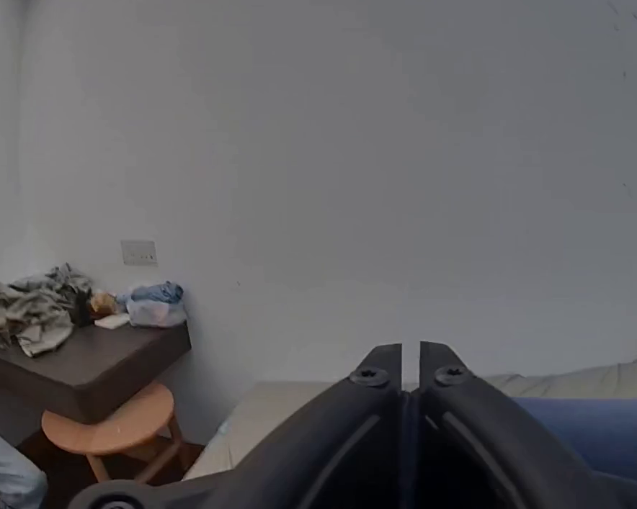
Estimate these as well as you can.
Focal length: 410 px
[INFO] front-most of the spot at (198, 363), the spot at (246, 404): spot at (246, 404)
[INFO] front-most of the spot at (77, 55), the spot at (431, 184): spot at (431, 184)
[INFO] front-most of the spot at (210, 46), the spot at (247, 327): spot at (210, 46)
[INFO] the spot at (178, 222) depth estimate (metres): 1.50
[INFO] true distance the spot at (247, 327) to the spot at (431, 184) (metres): 0.84
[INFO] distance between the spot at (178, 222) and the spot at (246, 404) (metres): 0.69
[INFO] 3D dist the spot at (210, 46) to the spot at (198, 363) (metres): 1.21
